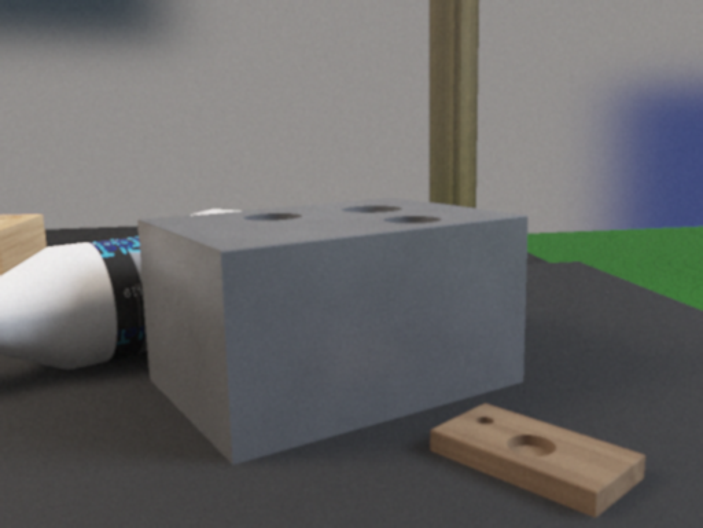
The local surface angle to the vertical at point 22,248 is 0 degrees.
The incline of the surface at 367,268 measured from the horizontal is 90 degrees.
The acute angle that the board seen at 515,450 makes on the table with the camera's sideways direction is 46 degrees.
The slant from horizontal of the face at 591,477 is 0 degrees.
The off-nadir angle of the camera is 79 degrees.
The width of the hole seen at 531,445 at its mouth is 1.7 cm.
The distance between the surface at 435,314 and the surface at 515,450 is 6.4 cm.
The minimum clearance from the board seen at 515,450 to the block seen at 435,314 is 2.3 cm.
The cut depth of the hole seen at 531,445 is 0.4 cm.
